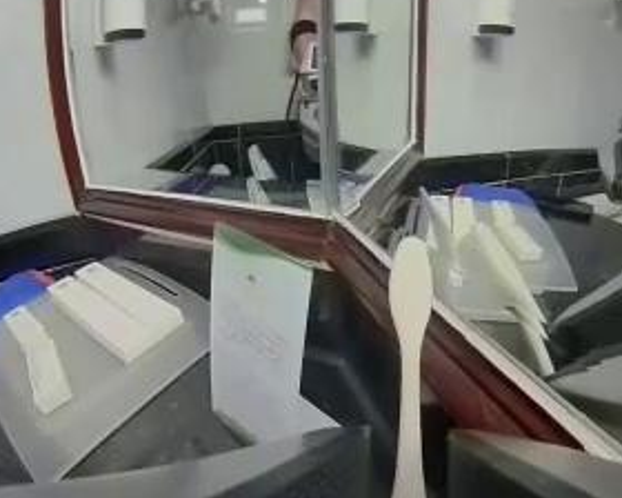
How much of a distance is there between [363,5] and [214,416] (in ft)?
1.830

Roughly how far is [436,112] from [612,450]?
577 millimetres

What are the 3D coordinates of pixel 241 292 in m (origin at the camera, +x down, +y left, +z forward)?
(0.024, 0.040, 0.197)

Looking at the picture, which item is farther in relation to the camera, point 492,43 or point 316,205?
point 492,43

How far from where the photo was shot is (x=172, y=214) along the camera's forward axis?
0.323 metres

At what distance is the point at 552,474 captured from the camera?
0.055 meters

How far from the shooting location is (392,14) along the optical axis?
456 mm

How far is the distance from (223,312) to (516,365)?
0.567 feet

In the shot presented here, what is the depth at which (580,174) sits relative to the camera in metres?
0.725

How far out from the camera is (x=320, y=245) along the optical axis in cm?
23.9

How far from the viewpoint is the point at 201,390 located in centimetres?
27.4

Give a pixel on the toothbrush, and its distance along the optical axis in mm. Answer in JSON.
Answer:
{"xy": [409, 419], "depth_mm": 102}

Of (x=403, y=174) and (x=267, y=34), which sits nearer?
(x=403, y=174)

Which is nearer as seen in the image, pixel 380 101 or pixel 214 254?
pixel 214 254

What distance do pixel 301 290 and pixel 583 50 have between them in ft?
2.909

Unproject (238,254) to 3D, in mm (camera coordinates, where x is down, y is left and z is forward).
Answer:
(3, 42, 198)

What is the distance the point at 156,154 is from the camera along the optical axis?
30.94 inches

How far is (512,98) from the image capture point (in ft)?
1.838
